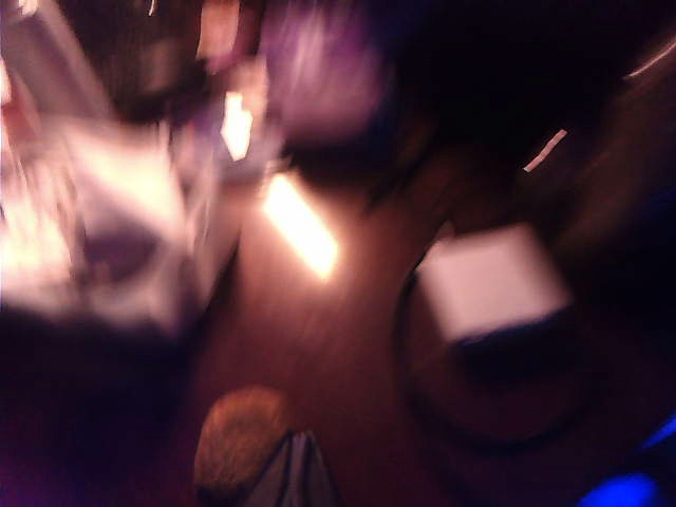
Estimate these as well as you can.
How much distance separates the camera from the spot at pixel [411, 459]?
About 29.9 cm from the camera.
I'm trying to figure out if the spot at pixel [2, 170] or the spot at pixel [454, 135] is closer to the camera. Which?
The spot at pixel [2, 170] is closest.
which one closer to camera, the spot at pixel [490, 52] or the spot at pixel [467, 170]?
Should be the spot at pixel [467, 170].
How far is the spot at pixel [6, 59] from me, looking through this camera?
Looks like 43.0 cm.
the depth at the spot at pixel [433, 435]?
30.6 cm from the camera.
Can you measure the spot at pixel [411, 459] to the spot at pixel [433, 435]?
Somewhere around 2.1 cm.
